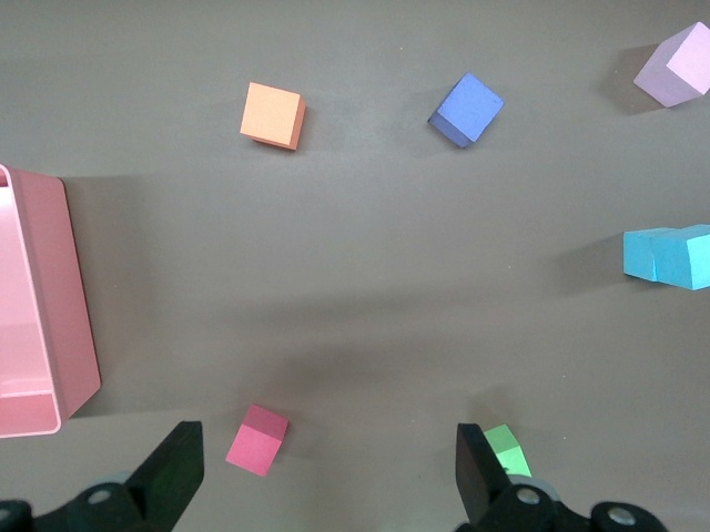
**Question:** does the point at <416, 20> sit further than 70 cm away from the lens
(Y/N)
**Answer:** N

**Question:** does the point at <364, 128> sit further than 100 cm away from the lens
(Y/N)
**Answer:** N

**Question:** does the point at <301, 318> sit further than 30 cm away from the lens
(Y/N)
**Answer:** Y

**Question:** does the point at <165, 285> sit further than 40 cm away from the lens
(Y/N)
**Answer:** Y

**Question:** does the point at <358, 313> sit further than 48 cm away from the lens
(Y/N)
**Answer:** Y

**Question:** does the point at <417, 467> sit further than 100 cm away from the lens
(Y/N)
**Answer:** N

